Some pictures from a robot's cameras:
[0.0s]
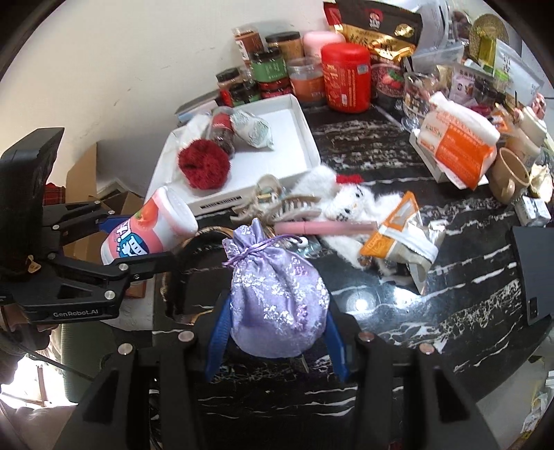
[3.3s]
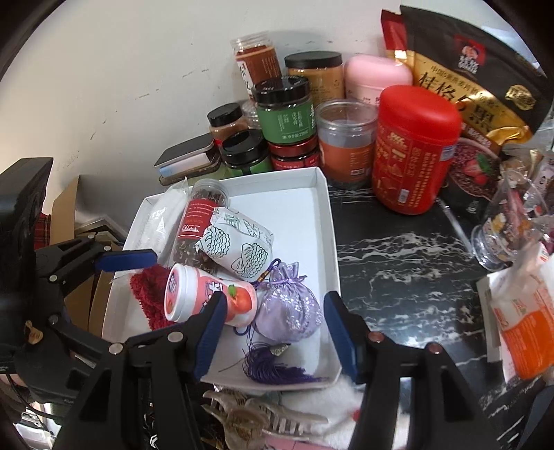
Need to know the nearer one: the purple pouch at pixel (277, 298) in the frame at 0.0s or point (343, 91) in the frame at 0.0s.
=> The purple pouch at pixel (277, 298) in the frame at 0.0s.
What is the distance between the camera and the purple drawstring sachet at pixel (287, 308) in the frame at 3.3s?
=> 0.189 m.
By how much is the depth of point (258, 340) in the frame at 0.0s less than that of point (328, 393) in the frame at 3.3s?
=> 0.035 m.
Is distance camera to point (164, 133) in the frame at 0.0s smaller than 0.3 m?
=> No.
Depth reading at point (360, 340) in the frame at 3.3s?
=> 0.075 m.
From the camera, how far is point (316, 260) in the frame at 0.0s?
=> 0.266 m.
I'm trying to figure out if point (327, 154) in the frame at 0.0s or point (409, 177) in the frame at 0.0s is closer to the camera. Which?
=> Point (409, 177) in the frame at 0.0s.
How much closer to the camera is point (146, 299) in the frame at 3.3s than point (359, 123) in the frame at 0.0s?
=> 0.171 m.
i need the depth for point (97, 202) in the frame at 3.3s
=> 0.537 m.
